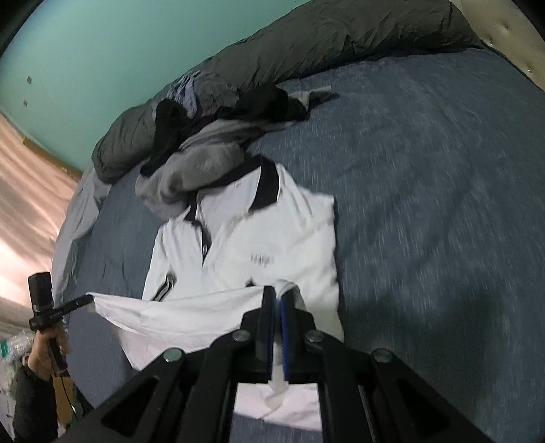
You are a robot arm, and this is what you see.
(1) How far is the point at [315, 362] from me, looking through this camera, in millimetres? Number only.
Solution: 75
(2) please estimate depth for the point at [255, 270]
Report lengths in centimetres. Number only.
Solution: 37
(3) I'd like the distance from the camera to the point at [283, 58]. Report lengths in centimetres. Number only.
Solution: 59
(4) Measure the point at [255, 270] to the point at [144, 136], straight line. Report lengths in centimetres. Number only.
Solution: 93
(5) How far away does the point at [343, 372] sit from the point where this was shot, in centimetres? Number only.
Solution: 6
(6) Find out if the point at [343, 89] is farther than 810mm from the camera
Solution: No.
